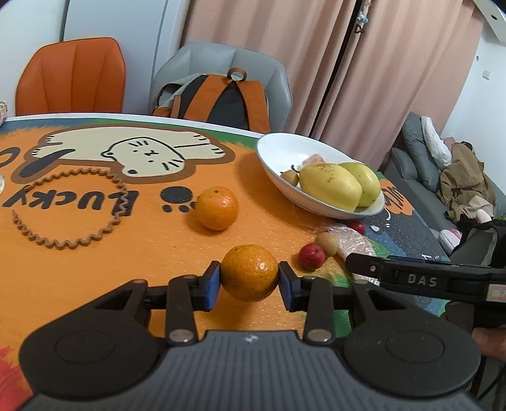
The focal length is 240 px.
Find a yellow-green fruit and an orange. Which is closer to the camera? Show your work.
Yellow-green fruit: at (329, 183), depth ≈ 25.5 cm
Orange: at (248, 273), depth ≈ 12.9 cm
Depths: 12.9 < 25.5
Closer to the camera: orange
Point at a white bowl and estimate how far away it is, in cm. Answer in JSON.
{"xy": [278, 150], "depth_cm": 35.9}
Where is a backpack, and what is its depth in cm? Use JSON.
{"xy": [229, 100], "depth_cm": 64.1}
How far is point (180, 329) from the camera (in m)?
0.063
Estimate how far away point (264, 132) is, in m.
0.658
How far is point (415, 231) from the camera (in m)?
0.346
